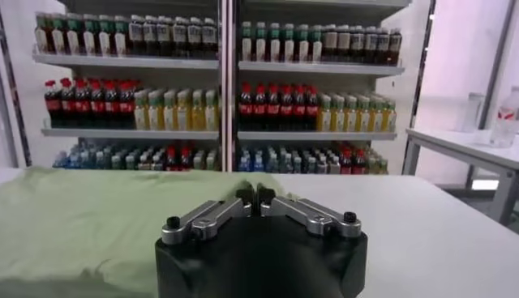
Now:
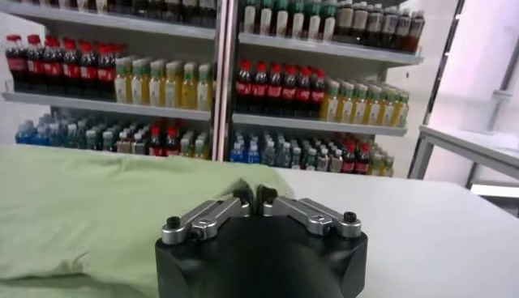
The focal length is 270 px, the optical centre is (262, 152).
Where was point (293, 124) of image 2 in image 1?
[293, 136]
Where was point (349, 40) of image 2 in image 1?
[335, 59]
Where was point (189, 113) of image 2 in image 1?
[199, 134]
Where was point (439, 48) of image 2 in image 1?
[417, 59]
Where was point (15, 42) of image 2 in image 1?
[51, 86]
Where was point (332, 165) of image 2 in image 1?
[330, 171]
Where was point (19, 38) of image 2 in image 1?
[54, 83]
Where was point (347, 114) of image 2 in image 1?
[340, 124]
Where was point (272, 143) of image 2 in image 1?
[275, 155]
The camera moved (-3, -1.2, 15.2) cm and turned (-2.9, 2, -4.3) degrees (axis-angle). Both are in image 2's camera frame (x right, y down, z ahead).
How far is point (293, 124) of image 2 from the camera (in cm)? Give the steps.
Same point in image 1: (293, 136)
Lens distortion: small
Without the rotation = (293, 136) rotated by (2.9, -2, 4.3) degrees = (285, 124)
Parallax in x = 285 - 293 = -8 px, too small to triangulate
Depth ~ 128.1 cm
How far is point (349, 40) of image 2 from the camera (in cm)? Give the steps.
Same point in image 1: (335, 59)
Lens distortion: small
Without the rotation = (335, 59) rotated by (2.9, -2, 4.3) degrees = (334, 50)
Parallax in x = 334 - 349 = -15 px
Pixels from centre = 334 - 262 = 72 px
Depth = (focal length * move right - pixels from centre * move ahead) / parallax = (270 * (-3) - 72 * 15.2) / (-15) = (-810 - 1094.4) / (-15) = -1904.4 / (-15) = 127.0 cm
